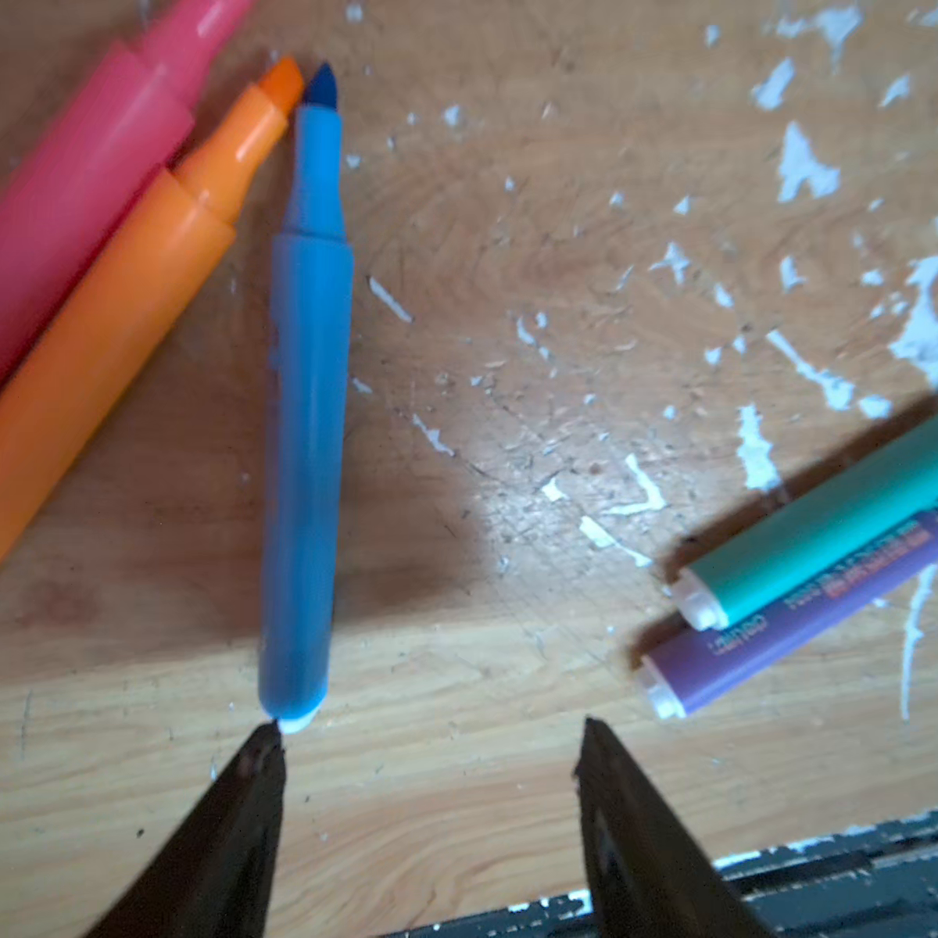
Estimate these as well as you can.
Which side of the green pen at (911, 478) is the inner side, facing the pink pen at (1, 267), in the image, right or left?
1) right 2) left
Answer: 2)
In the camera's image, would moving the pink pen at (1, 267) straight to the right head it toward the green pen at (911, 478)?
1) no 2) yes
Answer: 2)
